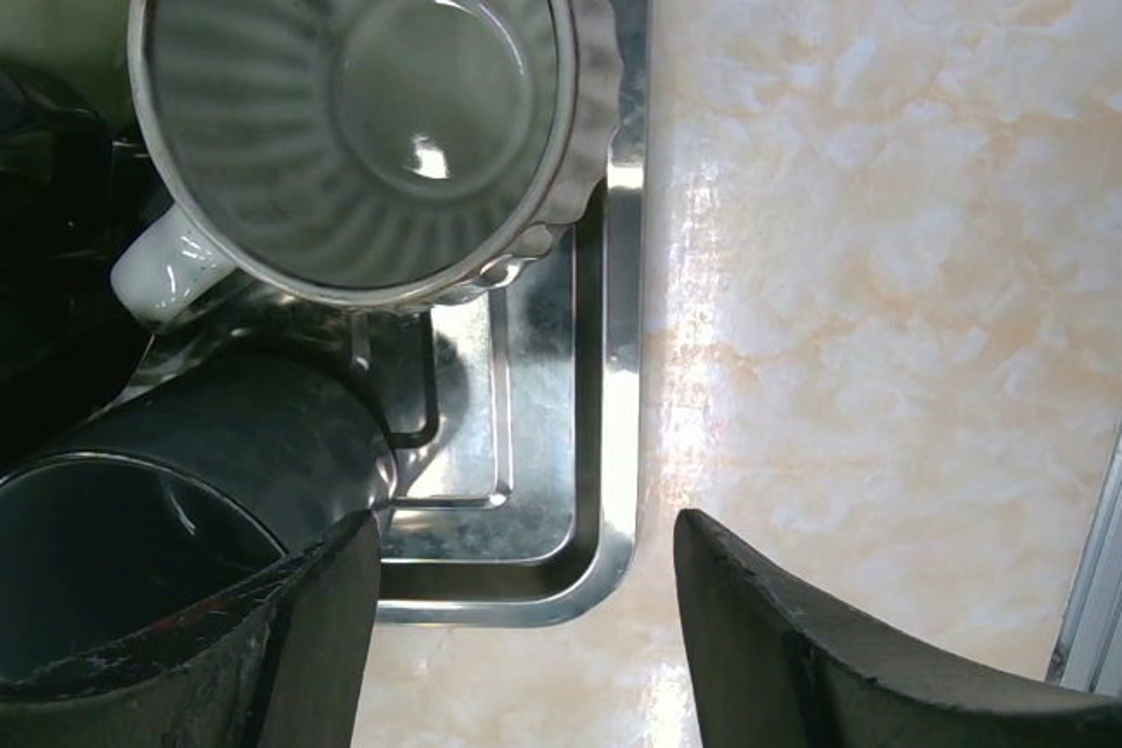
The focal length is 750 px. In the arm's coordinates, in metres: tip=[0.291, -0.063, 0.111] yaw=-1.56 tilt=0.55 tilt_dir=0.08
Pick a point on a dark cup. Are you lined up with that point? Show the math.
Dark cup: pixel (206, 477)
Going straight down, the gripper lands at: (544, 390)
Gap right in the image ~ -0.070 m
Gap up in the image ~ 0.004 m
Image right, in the arm's axes = (cos(yaw), sin(yaw)) = (cos(-1.56), sin(-1.56)) = (0.011, -1.000)
Image up, in the arm's axes = (-sin(yaw), cos(yaw)) = (1.000, 0.011)
Move = gap right * image right + gap up * image up = -0.070 * (0.011, -1.000) + 0.004 * (1.000, 0.011) = (0.003, 0.070) m
Goal = tip + move = (0.291, -0.063) + (0.003, 0.070) = (0.294, 0.007) m
Length of the move = sqrt(0.003**2 + 0.070**2) = 0.070 m
Lined up (within 0.02 m)? 0.070 >= 0.02, so no
